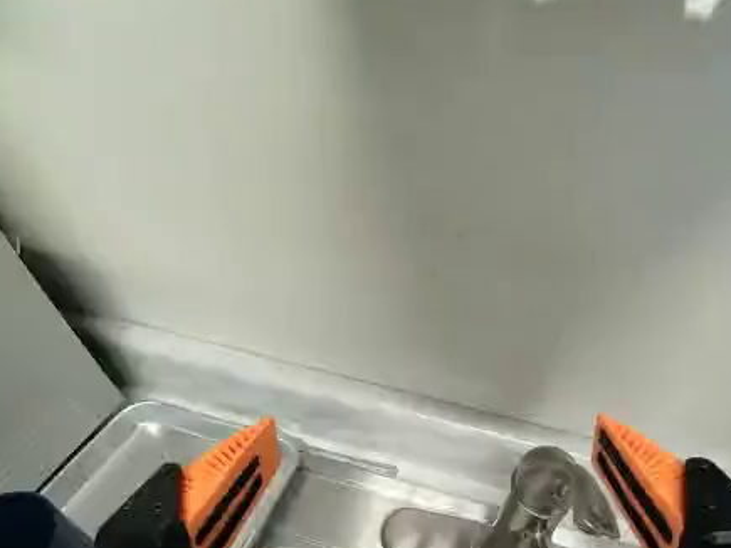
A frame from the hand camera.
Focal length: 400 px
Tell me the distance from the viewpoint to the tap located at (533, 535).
approximately 26.6 cm
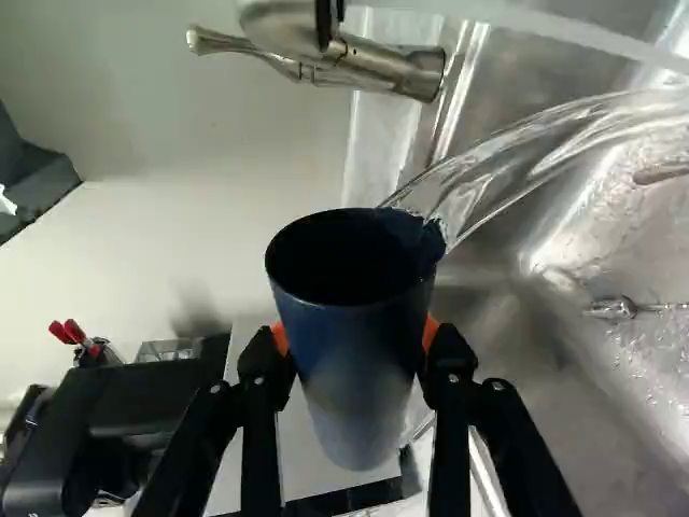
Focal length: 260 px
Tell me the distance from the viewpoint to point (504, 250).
approximately 42.5 cm
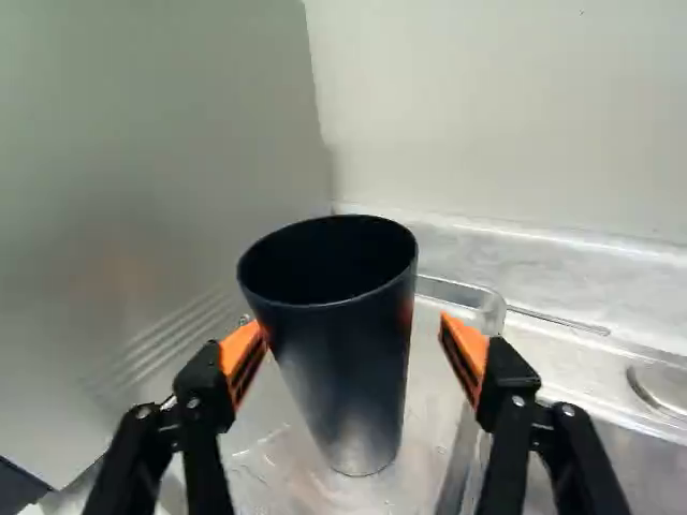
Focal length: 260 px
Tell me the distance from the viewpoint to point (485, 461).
approximately 16.7 cm
